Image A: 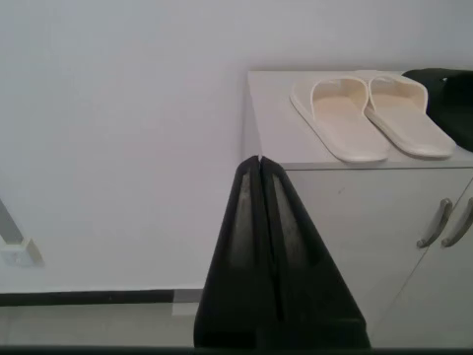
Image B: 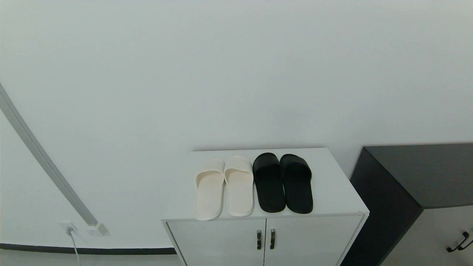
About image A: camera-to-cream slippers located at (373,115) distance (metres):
0.362
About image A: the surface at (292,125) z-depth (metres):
0.357
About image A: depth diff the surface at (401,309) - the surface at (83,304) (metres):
-0.315
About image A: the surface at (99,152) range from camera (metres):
0.564
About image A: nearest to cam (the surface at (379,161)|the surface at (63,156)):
surface at (379,161)
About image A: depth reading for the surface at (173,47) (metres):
0.470
